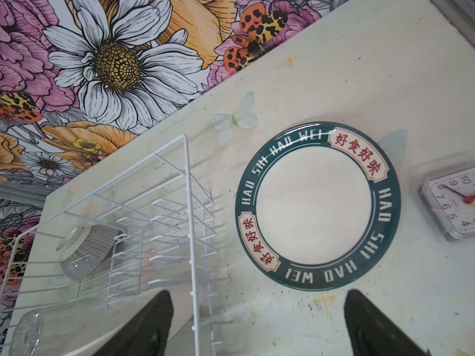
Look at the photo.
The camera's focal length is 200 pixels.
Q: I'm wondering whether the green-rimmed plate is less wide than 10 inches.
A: Yes.
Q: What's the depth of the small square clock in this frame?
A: Maybe 7.3 inches.
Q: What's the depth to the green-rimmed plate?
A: That's 10.6 inches.
